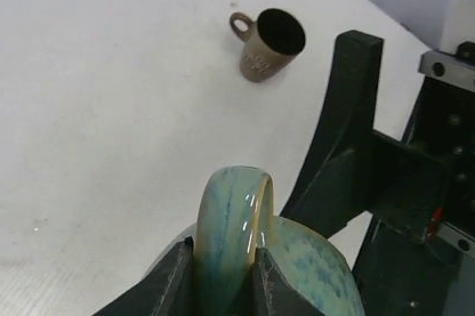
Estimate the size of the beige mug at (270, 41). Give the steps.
Actual size: about 7.4 cm
Edges: (263, 11), (277, 72)
Size in pixels = sqrt((277 - 263)^2 + (72 - 11)^2) = 63 px
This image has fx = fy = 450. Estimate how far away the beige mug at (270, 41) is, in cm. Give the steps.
Depth = focal length * actual size / size in pixels = 450 * 7.4 / 63 = 52.9 cm
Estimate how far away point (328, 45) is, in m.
0.676
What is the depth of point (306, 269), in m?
0.169
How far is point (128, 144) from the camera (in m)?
0.520
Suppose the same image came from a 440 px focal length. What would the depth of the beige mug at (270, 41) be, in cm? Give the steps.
Depth = focal length * actual size / size in pixels = 440 * 7.4 / 63 = 51.7 cm
